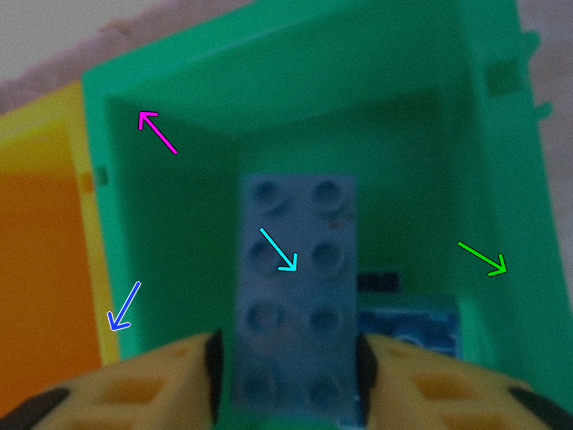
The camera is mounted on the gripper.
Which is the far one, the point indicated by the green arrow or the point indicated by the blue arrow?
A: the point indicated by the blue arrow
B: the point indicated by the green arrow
A
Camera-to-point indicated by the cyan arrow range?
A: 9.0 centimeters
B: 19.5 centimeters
A
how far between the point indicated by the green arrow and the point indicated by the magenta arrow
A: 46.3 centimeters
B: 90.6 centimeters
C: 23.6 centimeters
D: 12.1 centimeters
D
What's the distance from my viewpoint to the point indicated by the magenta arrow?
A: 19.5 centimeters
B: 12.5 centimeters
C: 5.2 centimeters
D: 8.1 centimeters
B
